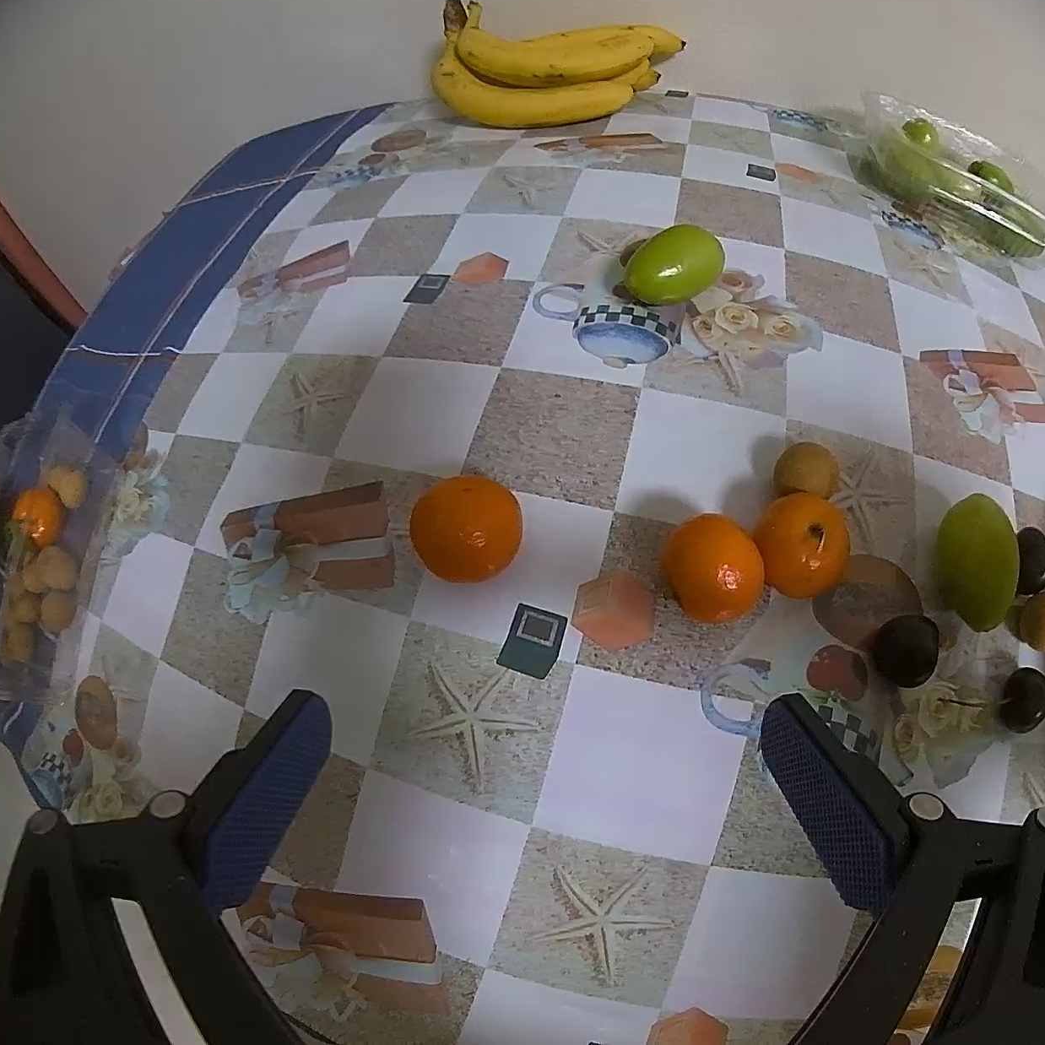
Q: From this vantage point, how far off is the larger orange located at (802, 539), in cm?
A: 15.9 centimeters or so.
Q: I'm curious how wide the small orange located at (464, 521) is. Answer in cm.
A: 3.9 centimeters or so.
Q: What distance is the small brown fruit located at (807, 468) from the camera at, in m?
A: Estimated at 0.177 meters.
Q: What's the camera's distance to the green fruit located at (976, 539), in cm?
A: Estimated at 14.6 centimeters.
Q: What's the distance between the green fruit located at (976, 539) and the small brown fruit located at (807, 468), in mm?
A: Best guess: 76 millimeters.
